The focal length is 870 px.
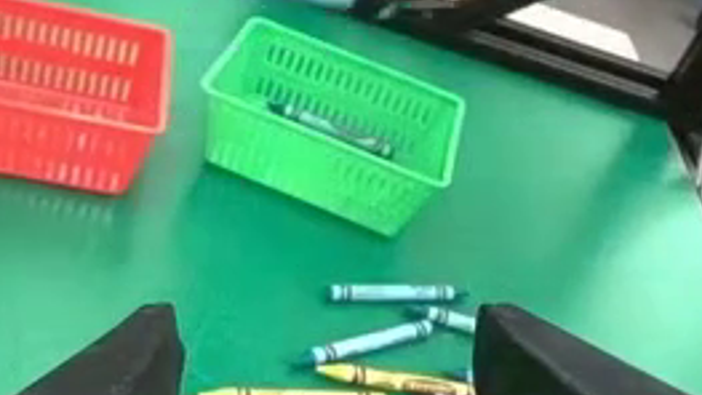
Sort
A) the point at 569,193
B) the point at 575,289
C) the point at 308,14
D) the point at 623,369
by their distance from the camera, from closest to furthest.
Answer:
the point at 623,369, the point at 575,289, the point at 569,193, the point at 308,14

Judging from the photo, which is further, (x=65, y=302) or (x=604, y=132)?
(x=604, y=132)

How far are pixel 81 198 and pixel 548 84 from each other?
0.462 metres

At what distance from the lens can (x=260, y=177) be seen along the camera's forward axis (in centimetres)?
52.4

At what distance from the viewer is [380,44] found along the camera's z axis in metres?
0.729

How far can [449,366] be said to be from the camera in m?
0.469

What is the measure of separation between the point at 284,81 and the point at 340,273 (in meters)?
0.161

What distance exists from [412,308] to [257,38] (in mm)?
213

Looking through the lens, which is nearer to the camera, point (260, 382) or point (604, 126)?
point (260, 382)

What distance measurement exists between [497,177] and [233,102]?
0.730 feet

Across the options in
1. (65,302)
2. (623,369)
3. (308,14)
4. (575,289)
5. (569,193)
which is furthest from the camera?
(308,14)

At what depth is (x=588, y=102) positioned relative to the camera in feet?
2.562

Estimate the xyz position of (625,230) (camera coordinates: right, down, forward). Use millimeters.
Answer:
(191, 23, 637)

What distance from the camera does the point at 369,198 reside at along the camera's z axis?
517mm

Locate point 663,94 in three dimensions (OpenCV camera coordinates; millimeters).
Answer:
(265, -88, 779)

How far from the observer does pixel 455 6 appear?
0.756 m

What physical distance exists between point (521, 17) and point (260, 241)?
1.497 ft

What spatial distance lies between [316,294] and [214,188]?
94mm

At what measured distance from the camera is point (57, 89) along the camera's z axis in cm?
51.8

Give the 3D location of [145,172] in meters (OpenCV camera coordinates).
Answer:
(-0.122, -0.015, 0.501)

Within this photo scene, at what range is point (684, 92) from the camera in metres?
0.765

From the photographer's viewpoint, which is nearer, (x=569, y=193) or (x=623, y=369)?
(x=623, y=369)

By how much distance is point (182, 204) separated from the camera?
1.614 ft
